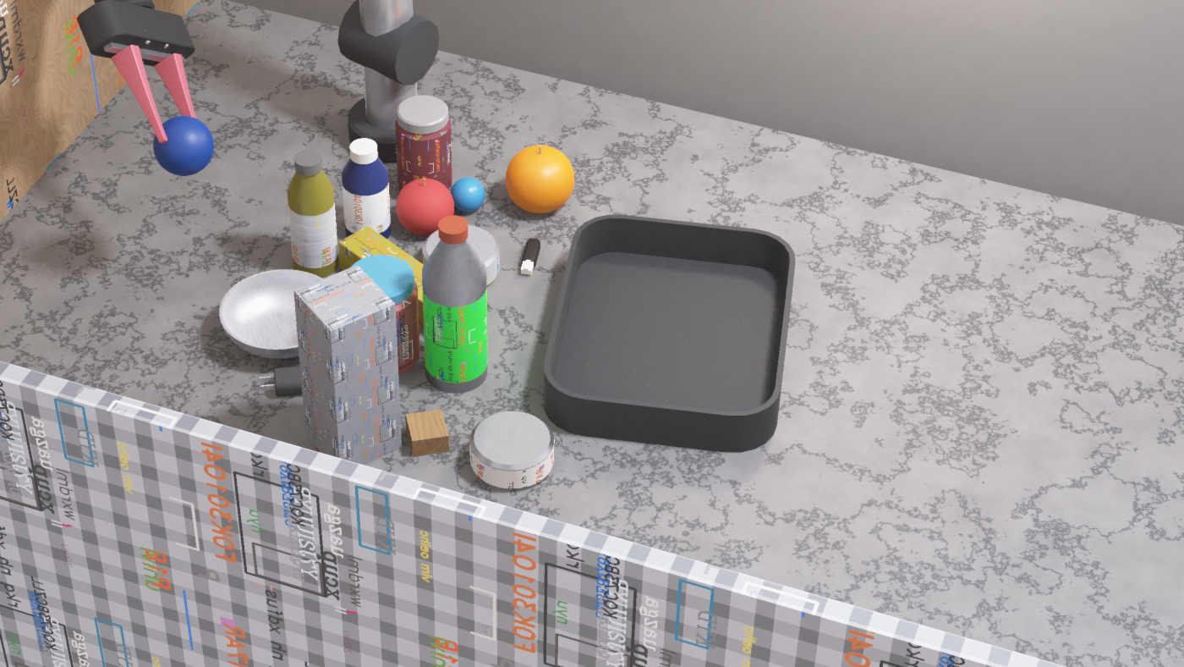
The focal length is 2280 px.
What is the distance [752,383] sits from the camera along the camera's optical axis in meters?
2.410

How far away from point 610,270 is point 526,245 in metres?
0.099

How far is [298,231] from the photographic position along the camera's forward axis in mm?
2485

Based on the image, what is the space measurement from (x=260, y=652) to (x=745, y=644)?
0.474m

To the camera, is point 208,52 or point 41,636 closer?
point 41,636

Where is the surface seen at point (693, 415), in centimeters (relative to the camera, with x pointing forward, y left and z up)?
(230.8, -10.3, -8.3)

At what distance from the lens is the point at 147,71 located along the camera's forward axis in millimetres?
2811

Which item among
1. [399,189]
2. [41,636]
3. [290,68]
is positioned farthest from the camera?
[290,68]

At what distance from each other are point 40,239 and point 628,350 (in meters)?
0.682

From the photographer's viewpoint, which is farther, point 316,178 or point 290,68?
point 290,68

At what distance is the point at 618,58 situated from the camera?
2844 mm

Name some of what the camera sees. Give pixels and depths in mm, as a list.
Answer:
- bottle [312,217]: 2468 mm
- bowl [265,312]: 2473 mm

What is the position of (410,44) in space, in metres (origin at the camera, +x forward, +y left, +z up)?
(2.590, 0.206, 0.328)

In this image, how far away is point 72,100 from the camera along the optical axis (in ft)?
8.776

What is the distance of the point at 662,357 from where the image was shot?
2.438 metres

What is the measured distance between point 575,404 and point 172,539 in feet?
1.706

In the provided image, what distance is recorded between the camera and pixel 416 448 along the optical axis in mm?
2314

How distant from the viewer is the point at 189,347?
7.994 feet
